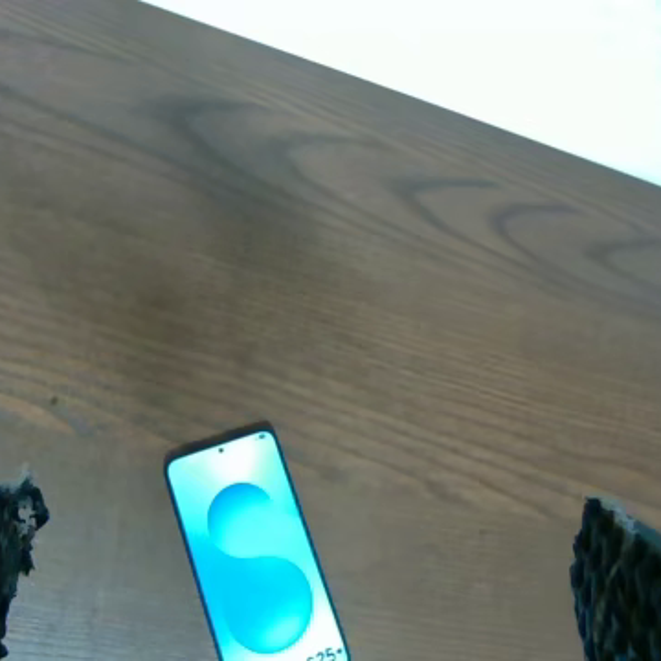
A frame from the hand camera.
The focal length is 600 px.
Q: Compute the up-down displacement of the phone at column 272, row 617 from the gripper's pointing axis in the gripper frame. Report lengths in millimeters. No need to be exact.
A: 243 millimetres down.
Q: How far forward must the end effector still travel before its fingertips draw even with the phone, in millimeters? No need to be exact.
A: 176 millimetres.
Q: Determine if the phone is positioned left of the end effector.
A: Yes.
